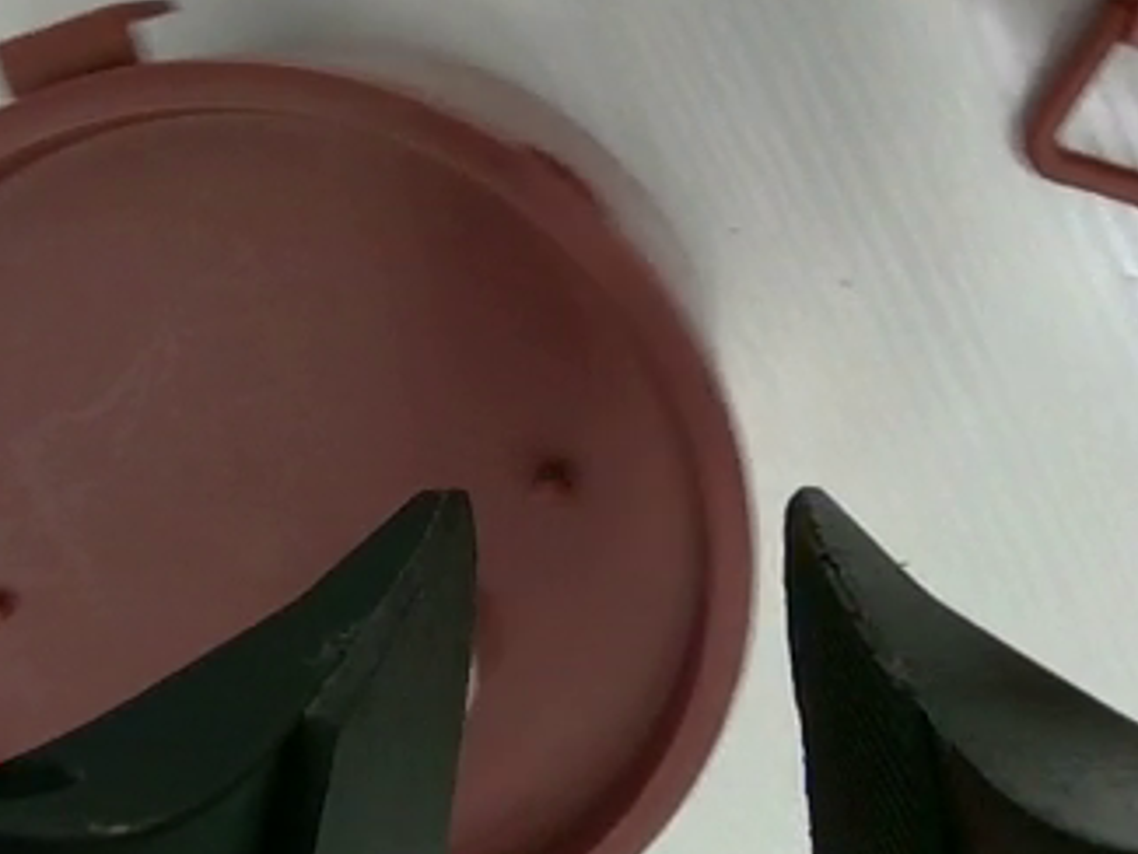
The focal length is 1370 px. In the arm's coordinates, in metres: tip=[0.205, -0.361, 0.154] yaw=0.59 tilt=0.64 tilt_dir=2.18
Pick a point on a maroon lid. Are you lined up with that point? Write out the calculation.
Maroon lid: at (159, 330)
Where the gripper would land if lowered straight down: (626, 405)
Gap right in the image ≈ -0.067 m
Gap up in the image ≈ 0.011 m
Image right, in the arm's axes = (cos(yaw), sin(yaw)) = (cos(0.59), sin(0.59)) = (0.831, 0.556)
Image up, in the arm's axes = (-sin(yaw), cos(yaw)) = (-0.556, 0.831)
Move = gap right × image right + gap up × image up = -0.067 × (0.831, 0.556) + 0.011 × (-0.556, 0.831) = (-0.062, -0.028) m
Goal = tip + move = (0.205, -0.361) + (-0.062, -0.028) = (0.143, -0.389) m
Length of the move = √((-0.062)² + (-0.028)²) = 0.068 m
Lined up (within 0.02 m)? 0.068 ≥ 0.02, so no
